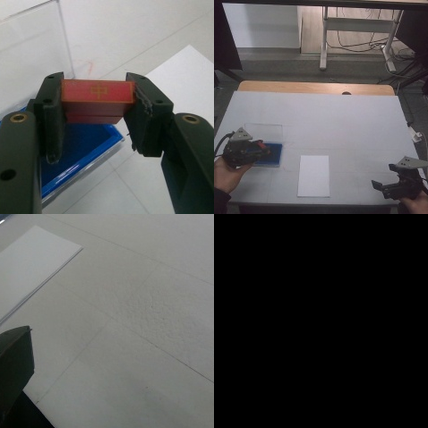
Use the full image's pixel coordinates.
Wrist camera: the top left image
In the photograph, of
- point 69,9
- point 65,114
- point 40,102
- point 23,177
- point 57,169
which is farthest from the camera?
point 69,9

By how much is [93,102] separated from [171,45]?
0.23 metres

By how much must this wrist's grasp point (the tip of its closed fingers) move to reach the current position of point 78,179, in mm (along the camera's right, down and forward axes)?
(-18, 73, 73)

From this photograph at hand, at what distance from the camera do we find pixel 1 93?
203 millimetres

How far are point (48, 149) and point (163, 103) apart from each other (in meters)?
0.05

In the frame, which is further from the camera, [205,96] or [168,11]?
[168,11]

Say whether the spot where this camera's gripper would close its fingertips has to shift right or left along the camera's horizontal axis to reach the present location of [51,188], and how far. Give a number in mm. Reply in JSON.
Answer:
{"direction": "left", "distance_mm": 36}

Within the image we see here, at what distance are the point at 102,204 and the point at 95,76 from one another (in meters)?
0.14

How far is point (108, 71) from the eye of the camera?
9.70 inches

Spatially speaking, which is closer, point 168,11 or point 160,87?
point 160,87

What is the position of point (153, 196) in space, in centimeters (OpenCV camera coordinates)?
(4.3, 8.4, 18.8)

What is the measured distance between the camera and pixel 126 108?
0.11 metres

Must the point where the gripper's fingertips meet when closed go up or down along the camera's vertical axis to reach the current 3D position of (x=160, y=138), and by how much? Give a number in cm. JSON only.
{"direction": "down", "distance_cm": 1.9}

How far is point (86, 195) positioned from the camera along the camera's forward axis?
0.576 ft

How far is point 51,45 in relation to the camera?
227 mm

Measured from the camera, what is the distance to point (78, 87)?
99 millimetres

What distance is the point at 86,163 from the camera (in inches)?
6.86

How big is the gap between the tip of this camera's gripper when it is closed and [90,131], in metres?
0.09

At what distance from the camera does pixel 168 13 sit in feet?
1.05

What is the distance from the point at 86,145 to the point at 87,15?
204 mm

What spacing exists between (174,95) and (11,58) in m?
0.20

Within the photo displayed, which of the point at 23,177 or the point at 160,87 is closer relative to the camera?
the point at 23,177

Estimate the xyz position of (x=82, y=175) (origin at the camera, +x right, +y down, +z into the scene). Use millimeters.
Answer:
(-24, 65, 183)

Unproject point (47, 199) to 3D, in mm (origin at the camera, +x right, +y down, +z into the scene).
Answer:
(-53, 82, 167)

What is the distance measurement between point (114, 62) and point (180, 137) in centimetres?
19.4

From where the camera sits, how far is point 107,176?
0.19m

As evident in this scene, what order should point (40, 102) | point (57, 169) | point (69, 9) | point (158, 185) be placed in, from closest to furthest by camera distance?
point (40, 102) → point (57, 169) → point (158, 185) → point (69, 9)
